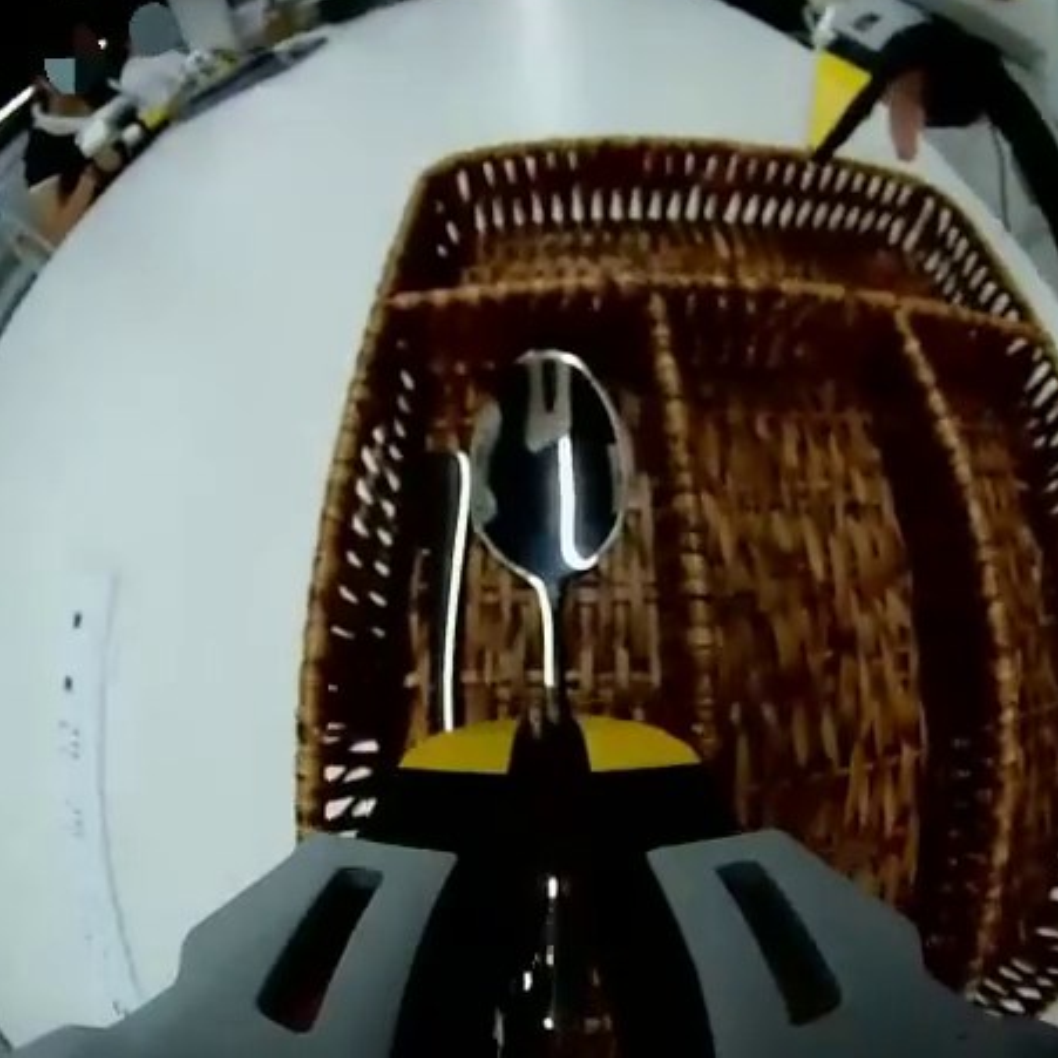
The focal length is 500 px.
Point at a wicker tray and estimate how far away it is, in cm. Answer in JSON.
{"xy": [862, 589], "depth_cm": 12.4}
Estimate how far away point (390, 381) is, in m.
0.139
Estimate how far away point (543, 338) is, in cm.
14.5
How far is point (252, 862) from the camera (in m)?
0.119
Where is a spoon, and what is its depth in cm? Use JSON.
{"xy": [550, 453], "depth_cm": 13.6}
